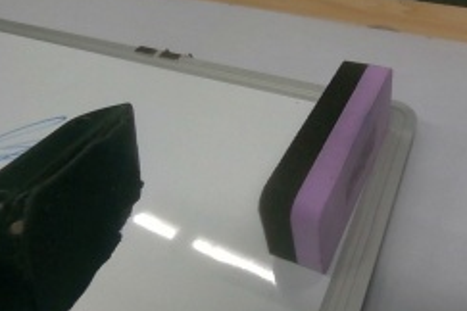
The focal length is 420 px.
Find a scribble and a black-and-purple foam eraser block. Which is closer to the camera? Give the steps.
Scribble: at (4, 146), depth ≈ 27.9 cm
Black-and-purple foam eraser block: at (314, 187), depth ≈ 17.5 cm
Depths: 17.5 < 27.9
Closer: black-and-purple foam eraser block
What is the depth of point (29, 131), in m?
0.29
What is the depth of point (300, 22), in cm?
39.3
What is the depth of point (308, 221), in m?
0.17
